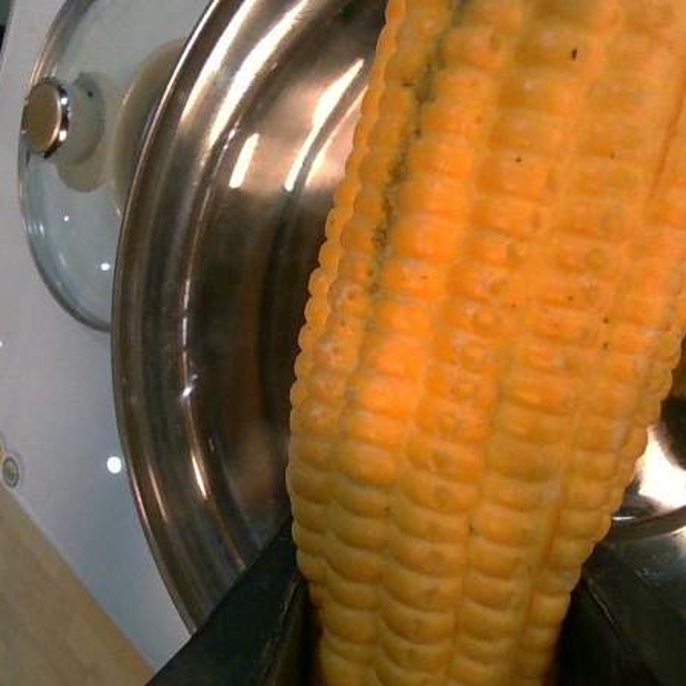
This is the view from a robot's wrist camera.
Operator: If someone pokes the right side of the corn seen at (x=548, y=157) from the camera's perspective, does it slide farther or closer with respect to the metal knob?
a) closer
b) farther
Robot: a)
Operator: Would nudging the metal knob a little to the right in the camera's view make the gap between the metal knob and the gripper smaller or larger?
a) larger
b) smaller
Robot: b)
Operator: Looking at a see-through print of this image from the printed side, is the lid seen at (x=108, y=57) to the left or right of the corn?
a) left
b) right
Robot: a)
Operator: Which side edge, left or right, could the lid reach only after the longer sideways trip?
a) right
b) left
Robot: a)
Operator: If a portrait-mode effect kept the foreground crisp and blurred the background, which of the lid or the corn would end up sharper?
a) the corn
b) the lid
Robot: a)
